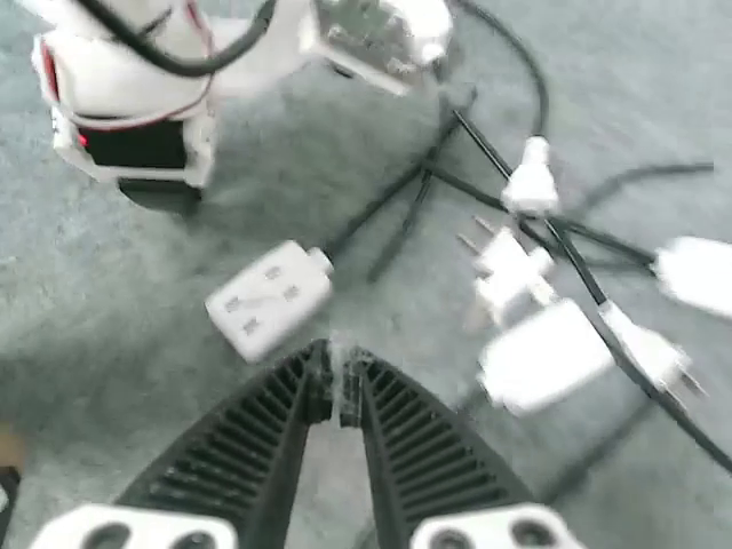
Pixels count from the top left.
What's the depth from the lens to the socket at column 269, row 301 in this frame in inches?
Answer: 9.3 in.
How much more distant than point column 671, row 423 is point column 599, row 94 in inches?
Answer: 2.3 in.
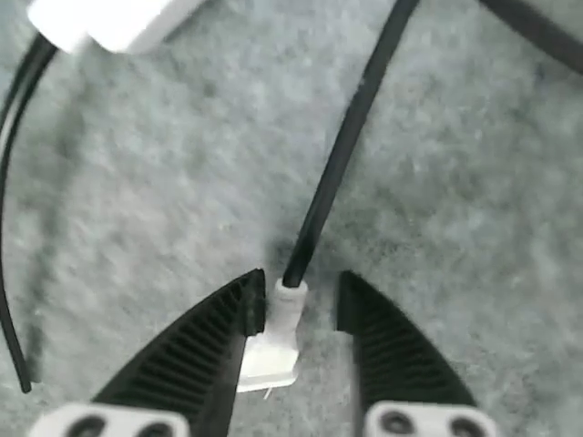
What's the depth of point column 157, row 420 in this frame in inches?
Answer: 2.9 in.
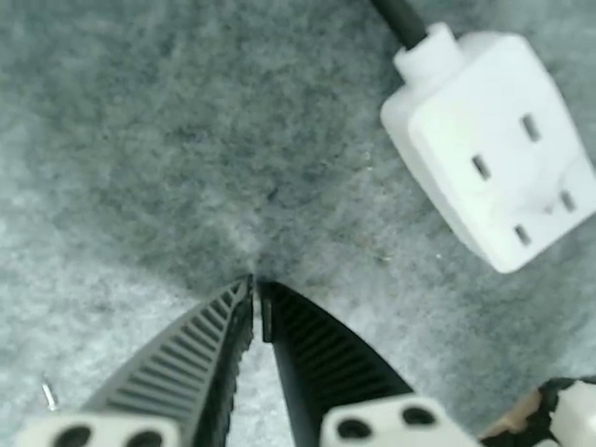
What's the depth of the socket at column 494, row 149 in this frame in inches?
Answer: 3.2 in.
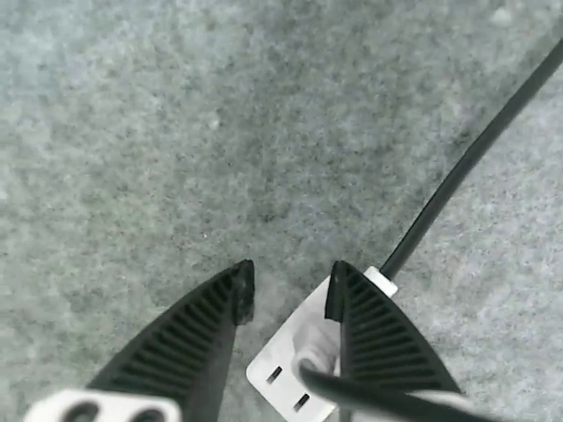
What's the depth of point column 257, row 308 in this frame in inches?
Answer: 5.9 in.
